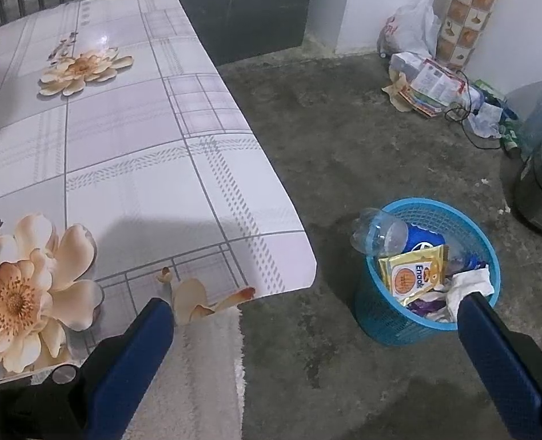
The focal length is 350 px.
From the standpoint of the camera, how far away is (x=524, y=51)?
3.474ft

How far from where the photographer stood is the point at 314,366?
635mm

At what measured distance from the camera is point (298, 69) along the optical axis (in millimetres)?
1253

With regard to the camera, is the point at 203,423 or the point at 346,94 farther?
the point at 346,94

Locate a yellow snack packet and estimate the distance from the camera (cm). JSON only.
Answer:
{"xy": [415, 276], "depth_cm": 50.0}

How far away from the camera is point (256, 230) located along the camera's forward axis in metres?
0.22

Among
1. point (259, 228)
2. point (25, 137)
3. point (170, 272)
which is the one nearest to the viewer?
point (170, 272)

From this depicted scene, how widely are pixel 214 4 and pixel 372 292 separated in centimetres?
100.7

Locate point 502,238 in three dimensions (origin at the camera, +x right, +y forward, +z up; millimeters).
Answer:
(646, 836, -60)

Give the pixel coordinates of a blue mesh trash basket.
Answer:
(377,316)

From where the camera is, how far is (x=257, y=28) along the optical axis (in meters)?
1.18

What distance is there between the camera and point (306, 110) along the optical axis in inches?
43.30

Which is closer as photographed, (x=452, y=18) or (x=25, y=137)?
(x=25, y=137)

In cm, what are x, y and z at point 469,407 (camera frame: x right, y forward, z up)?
(39.8, 57.3, -40.1)

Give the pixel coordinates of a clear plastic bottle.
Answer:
(377, 230)

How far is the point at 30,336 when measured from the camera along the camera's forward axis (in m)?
0.16

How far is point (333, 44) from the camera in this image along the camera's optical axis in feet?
4.38

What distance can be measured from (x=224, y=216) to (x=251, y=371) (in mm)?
494

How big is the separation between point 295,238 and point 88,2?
20.10 inches

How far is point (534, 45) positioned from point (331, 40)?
881mm
